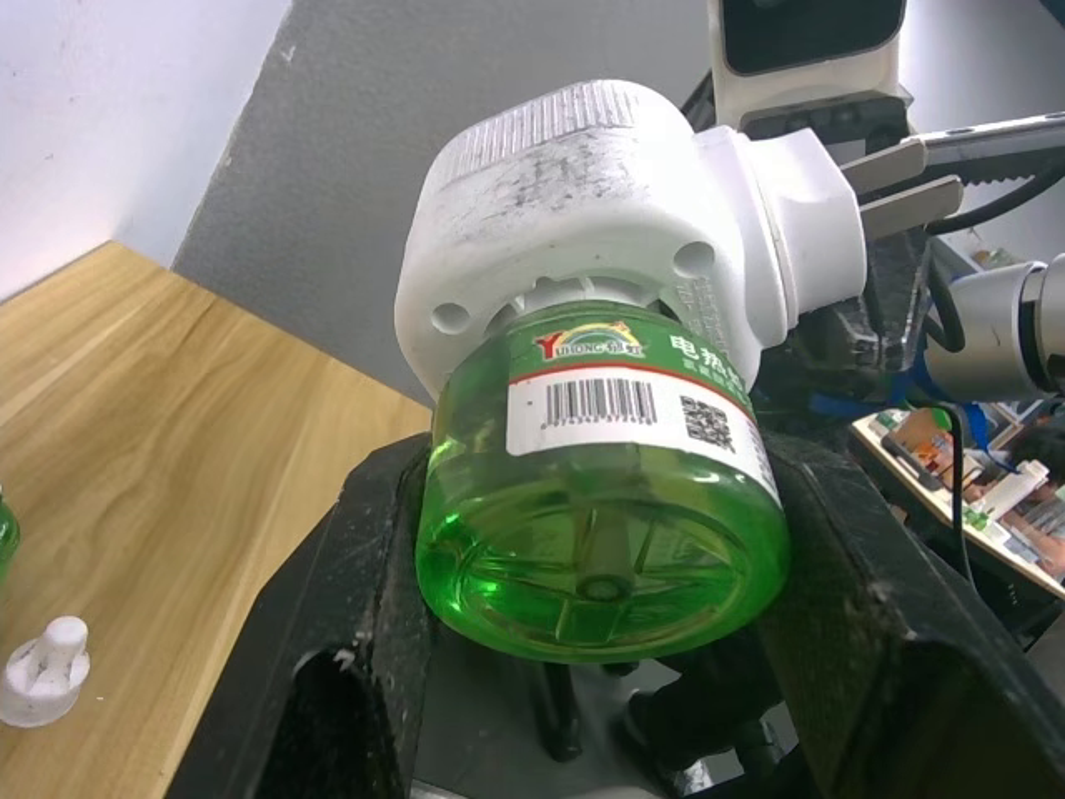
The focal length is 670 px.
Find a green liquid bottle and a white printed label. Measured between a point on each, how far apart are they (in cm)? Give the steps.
Green liquid bottle: pixel (604, 520), depth ≈ 6.5 cm
White printed label: pixel (593, 403), depth ≈ 6.7 cm
Offset across the image ≈ 1.2 cm
Depth offset = 6.7 − 6.5 = 0.2 cm
Distance = √(offset across the image² + depth offset²) = √(1.2² + 0.2²) = 1.2 cm
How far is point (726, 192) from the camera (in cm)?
10.4
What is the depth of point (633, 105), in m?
0.102
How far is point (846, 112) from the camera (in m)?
0.170
